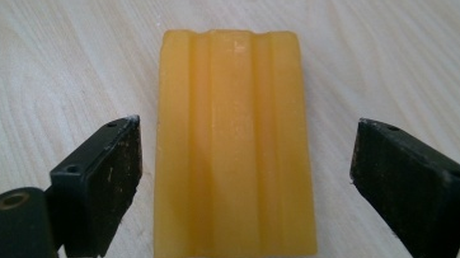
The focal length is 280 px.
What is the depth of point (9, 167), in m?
0.15
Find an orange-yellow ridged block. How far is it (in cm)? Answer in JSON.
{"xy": [234, 200], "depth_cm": 12.1}
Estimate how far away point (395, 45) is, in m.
0.17
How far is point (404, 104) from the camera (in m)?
0.17
